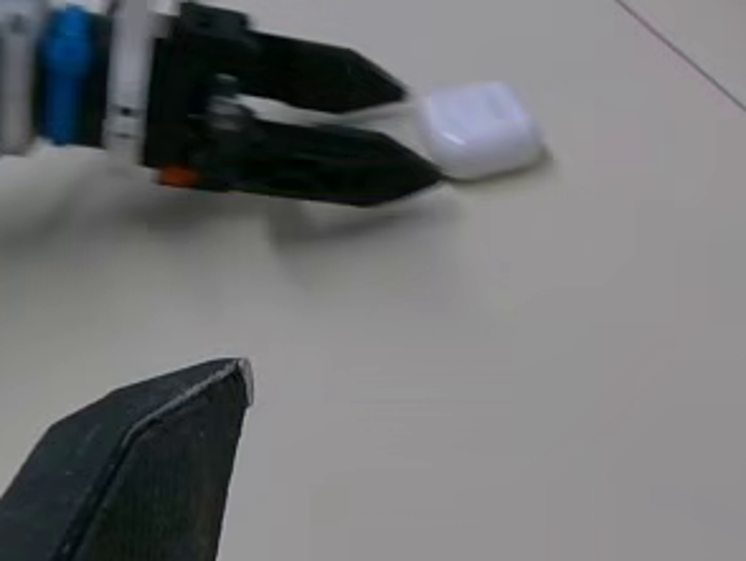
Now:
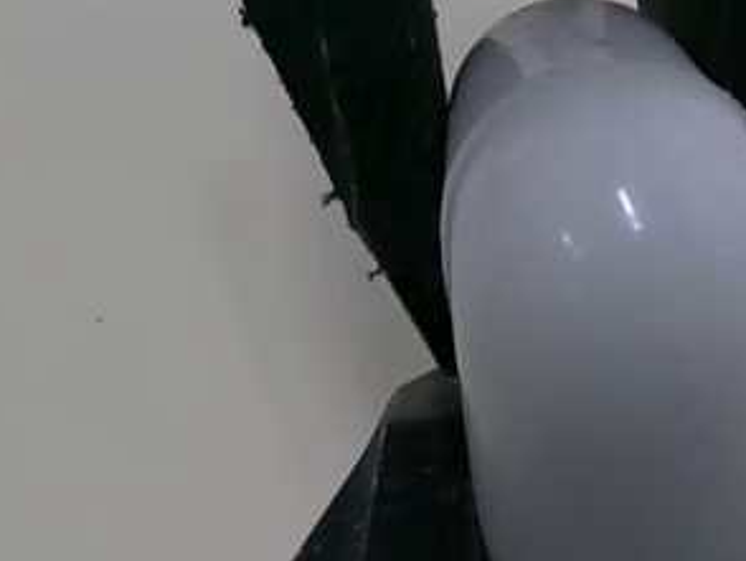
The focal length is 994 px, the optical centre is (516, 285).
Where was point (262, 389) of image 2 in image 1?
[479, 396]
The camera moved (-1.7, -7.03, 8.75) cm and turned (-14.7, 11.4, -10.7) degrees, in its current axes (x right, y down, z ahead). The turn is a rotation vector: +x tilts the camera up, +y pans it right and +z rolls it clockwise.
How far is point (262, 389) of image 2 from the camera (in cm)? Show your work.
In image 1: (479, 396)
Lens distortion: small
With the camera's turn undone = (479, 396) rotated by (14.7, -11.4, 10.7) degrees = (280, 111)
Shift in y = 111 − 389 = -278 px
Pixels from centre = 111 − 285 = -174 px
Depth = (focal length × move down − pixels from centre × move ahead) / shift = (994 × (-7.03) − (-174) × 8.75) / (-278) = (-6987.82 − (-1522.5)) / (-278) = -5465.32 / (-278) = 19.7 cm
